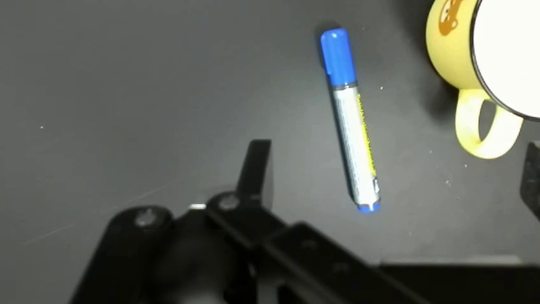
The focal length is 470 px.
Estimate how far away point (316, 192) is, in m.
0.337
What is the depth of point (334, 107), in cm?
32.8
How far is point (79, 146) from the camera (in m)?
0.311
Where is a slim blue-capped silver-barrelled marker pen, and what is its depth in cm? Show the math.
Location: (352, 120)
Edge pixels: (331, 29), (368, 212)
Size in the image = sqrt((368 - 331)^2 + (212 - 29)^2) = 187 px
Real size: about 13.0 cm
Depth = focal length * real size / size in the image = 470 * 13.0 / 187 = 32.7 cm
